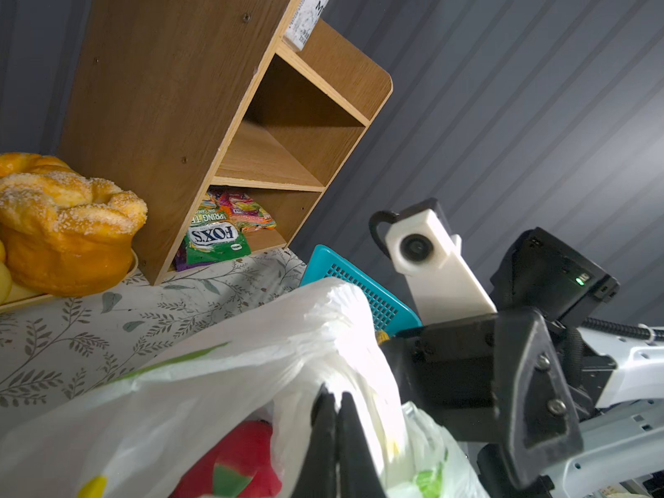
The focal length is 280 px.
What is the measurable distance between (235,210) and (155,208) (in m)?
0.201

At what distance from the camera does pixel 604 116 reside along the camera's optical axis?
0.497 meters

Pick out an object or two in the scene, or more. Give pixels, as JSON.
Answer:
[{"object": "dragon fruit", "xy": [239, 457]}]

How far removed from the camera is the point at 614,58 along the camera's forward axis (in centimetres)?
47.7

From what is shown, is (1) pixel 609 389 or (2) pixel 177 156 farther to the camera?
(2) pixel 177 156

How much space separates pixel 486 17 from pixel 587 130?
27.2 cm

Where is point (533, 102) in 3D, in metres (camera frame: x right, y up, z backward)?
(0.383, 0.260, -0.525)

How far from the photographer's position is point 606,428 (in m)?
0.327

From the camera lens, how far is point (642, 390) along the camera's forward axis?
25.4 cm

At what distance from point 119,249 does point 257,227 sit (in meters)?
0.287

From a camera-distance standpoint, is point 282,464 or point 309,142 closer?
point 282,464

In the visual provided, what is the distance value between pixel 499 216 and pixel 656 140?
26.7 cm

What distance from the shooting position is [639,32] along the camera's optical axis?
1.511ft

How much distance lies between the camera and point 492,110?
54.7cm

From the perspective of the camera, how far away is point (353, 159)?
2.143 feet

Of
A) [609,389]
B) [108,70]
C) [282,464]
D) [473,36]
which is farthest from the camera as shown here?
[473,36]

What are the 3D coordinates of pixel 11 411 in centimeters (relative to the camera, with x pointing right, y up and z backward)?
(-25.4, -12.0, -22.5)

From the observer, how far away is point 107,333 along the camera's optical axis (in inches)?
12.05
